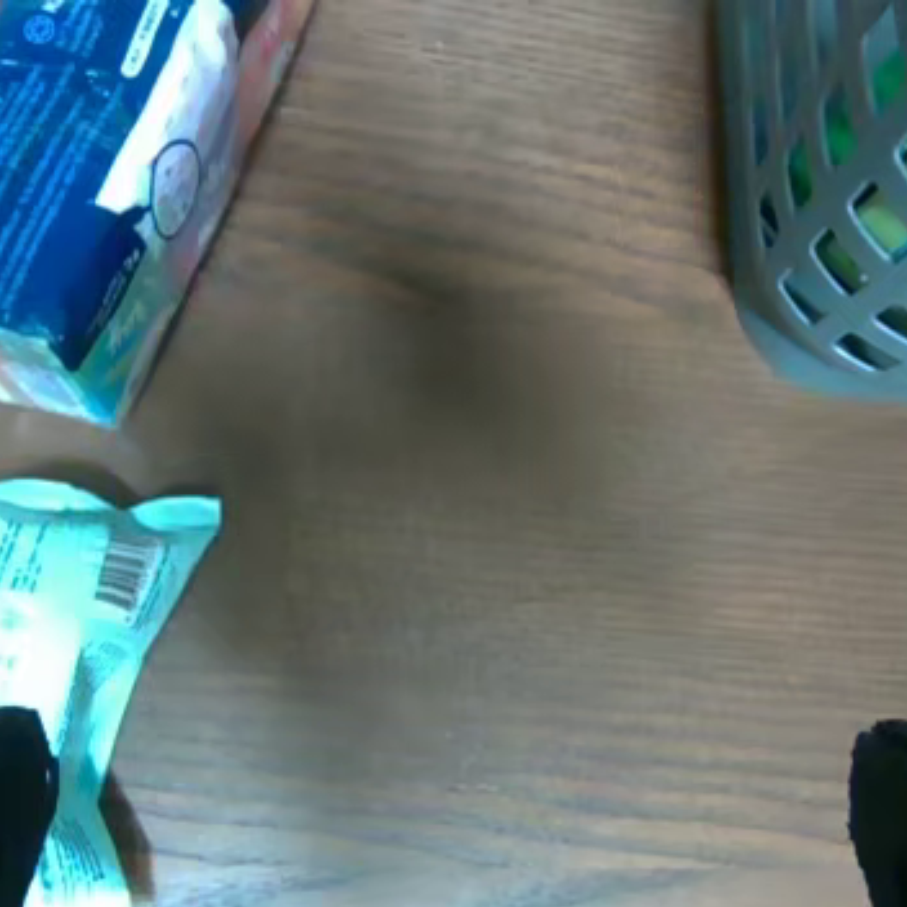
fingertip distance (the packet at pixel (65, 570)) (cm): 16
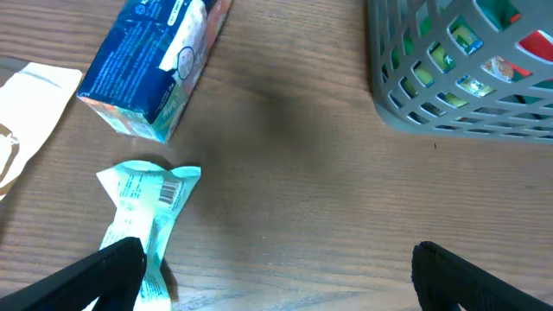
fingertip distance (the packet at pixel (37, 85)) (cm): 28
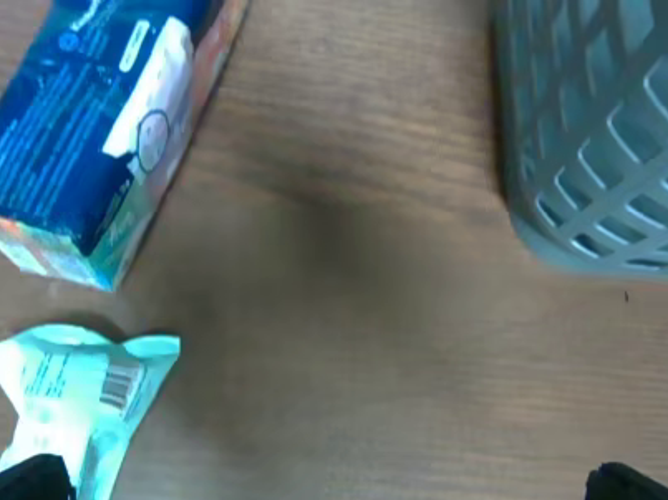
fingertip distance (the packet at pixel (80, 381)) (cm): 16
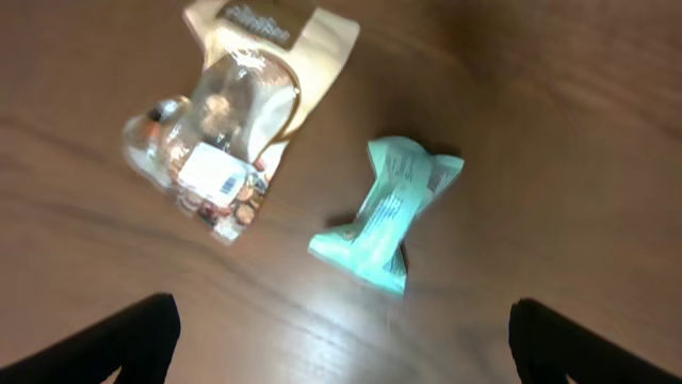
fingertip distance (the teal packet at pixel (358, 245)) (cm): 18
